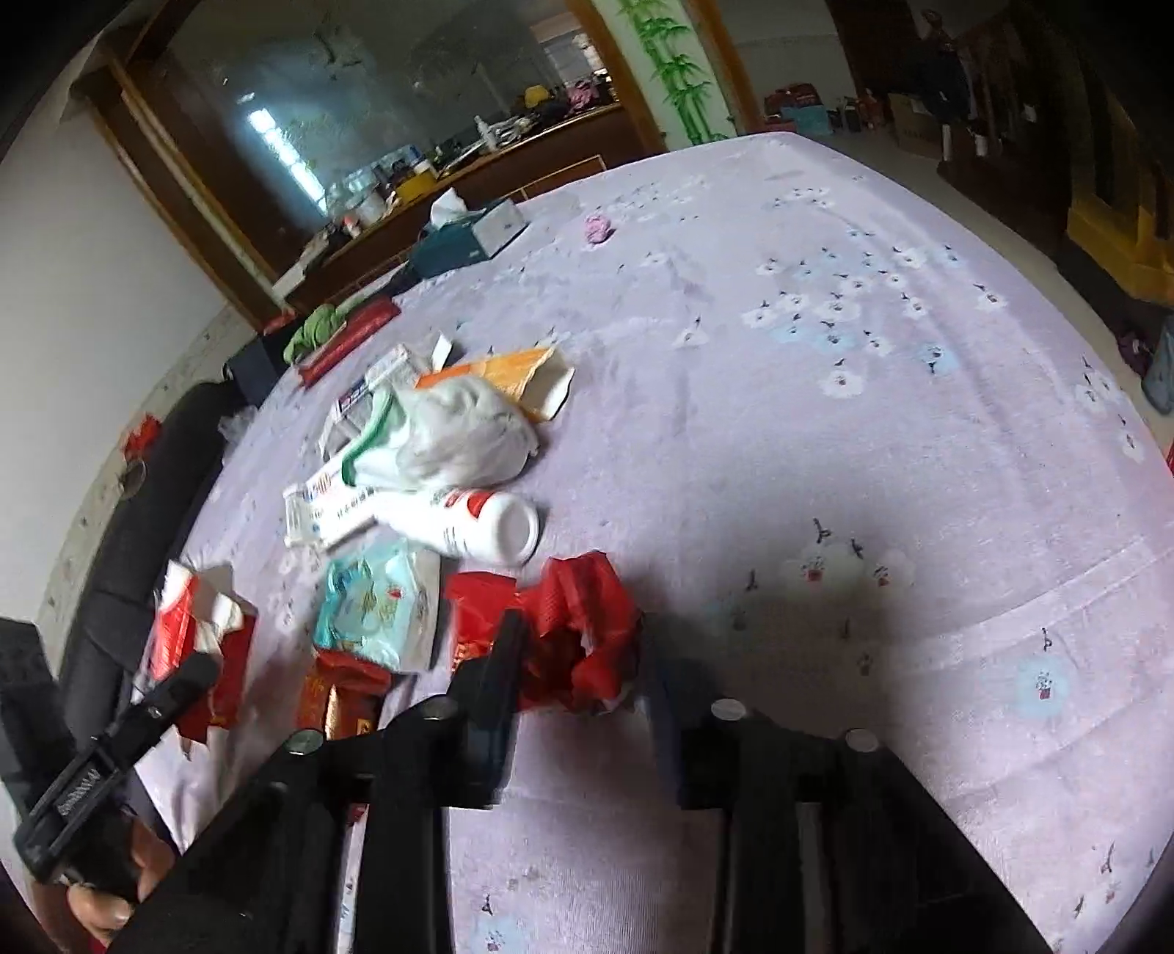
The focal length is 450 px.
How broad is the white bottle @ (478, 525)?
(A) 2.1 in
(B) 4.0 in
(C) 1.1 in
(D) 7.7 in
C

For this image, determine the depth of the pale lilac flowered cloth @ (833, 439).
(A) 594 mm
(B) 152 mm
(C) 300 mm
B

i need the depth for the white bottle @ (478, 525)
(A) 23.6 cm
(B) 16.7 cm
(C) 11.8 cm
B

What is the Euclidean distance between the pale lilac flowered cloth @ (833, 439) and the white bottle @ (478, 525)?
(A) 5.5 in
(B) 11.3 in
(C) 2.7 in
A

